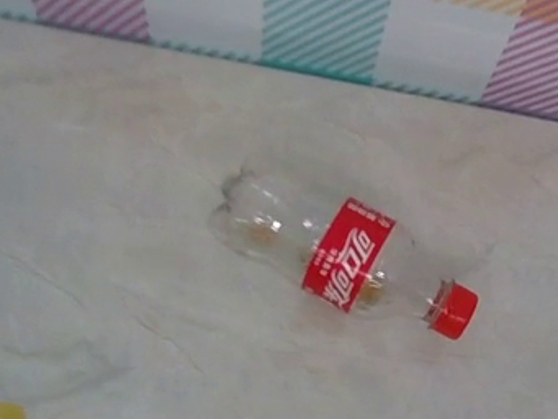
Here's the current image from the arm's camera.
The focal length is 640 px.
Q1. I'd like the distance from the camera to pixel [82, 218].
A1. 41.9 cm

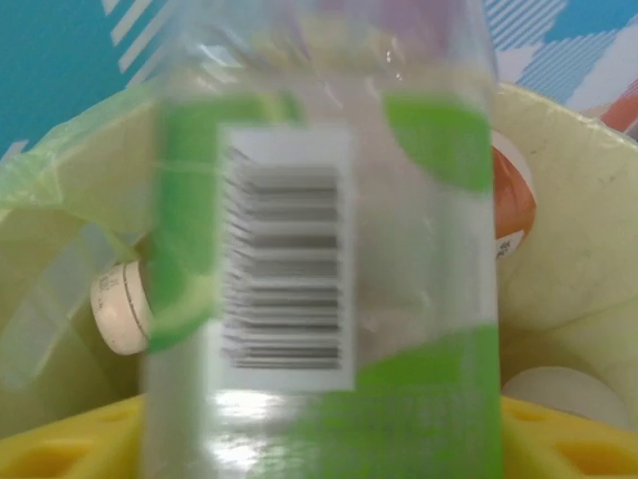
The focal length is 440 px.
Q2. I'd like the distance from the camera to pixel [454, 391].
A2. 6.5 cm

